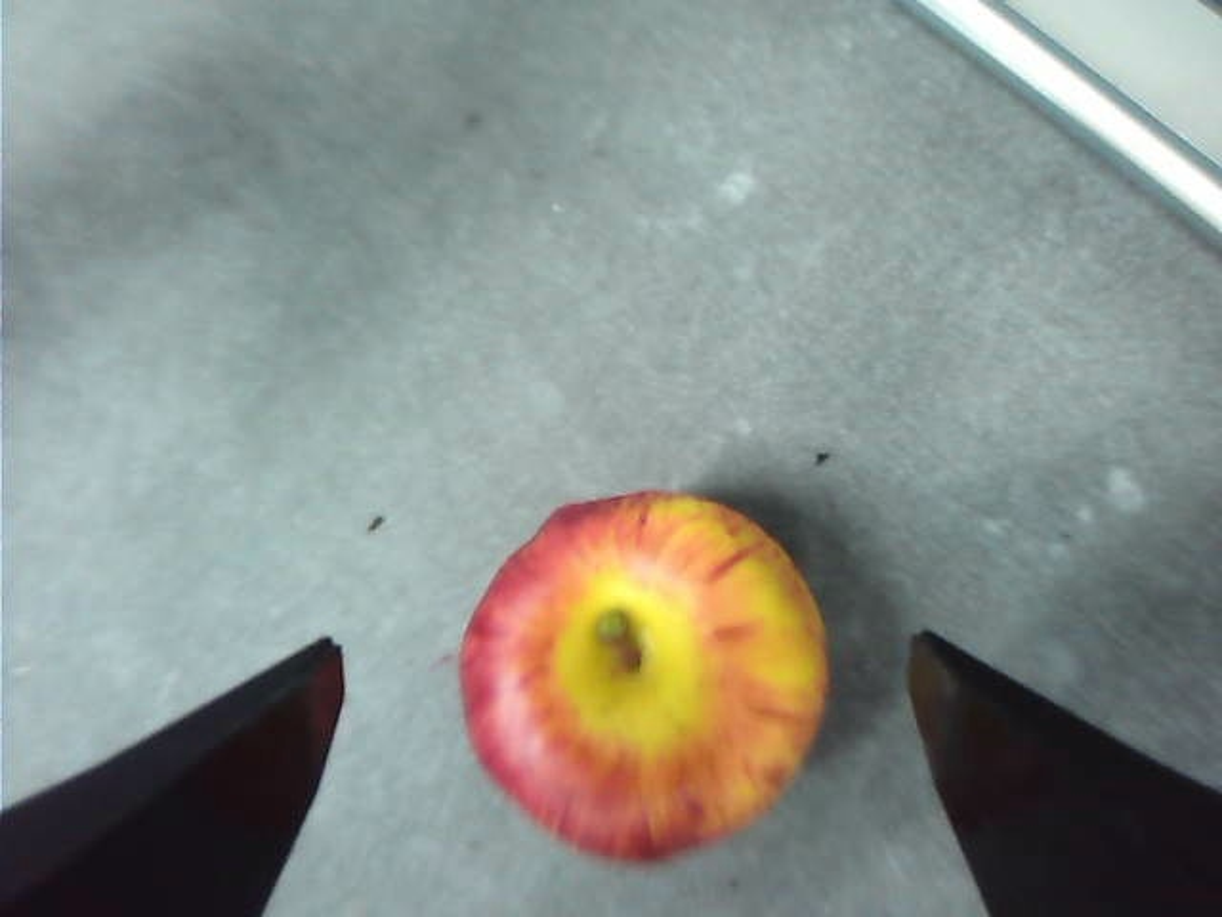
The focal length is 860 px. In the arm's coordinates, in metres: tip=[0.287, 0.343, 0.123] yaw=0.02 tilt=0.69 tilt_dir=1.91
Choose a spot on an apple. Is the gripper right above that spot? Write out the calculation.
Apple: pixel (646, 669)
Where the gripper would land: (673, 670)
Gap right in the picture ≈ -0.005 m
Gap up in the picture ≈ 0.000 m
Picture right, in the arm's axes = (cos(yaw), sin(yaw)) = (cos(0.02), sin(0.02)) = (1.000, 0.020)
Picture up, in the arm's axes = (-sin(yaw), cos(yaw)) = (-0.020, 1.000)
Move = gap right * picture right + gap up * picture up = -0.005 * (1.000, 0.020) + 0.000 * (-0.020, 1.000) = (-0.005, 0.000) m
New position = tip + move = (0.287, 0.343) + (-0.005, 0.000) = (0.282, 0.343) m
Length of the move = sqrt((-0.005)^2 + 0.000^2) = 0.005 m
Lined up (within 0.02 m)? 0.005 < 0.02, so yes
